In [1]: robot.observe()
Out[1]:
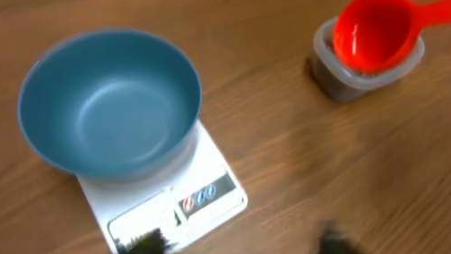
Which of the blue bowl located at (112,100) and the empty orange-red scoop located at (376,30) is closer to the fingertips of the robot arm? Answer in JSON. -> {"value": "empty orange-red scoop"}
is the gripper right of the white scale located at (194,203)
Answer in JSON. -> {"value": true}
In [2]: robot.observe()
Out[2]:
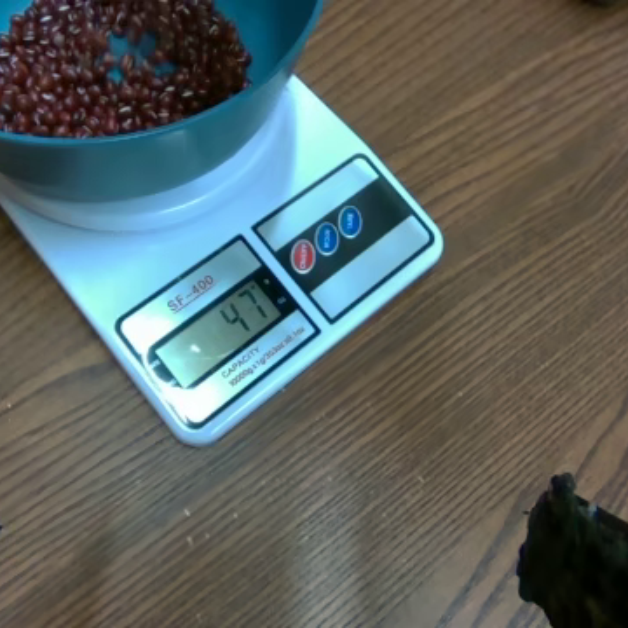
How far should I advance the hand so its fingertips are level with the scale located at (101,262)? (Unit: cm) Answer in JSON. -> {"value_cm": 15.4}
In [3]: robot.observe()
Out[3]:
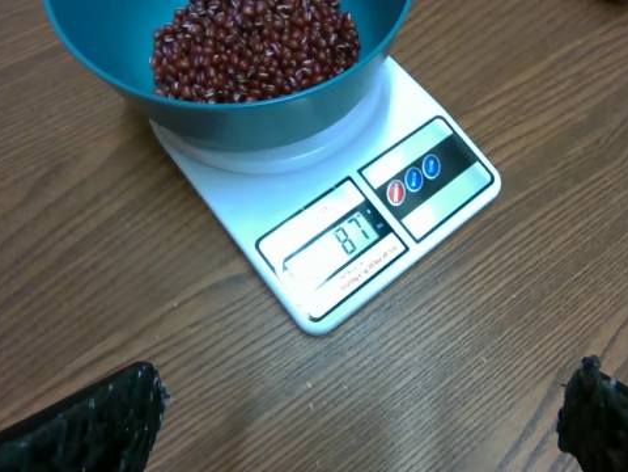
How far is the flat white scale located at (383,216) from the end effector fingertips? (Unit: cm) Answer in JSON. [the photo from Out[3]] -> {"value_cm": 15.6}
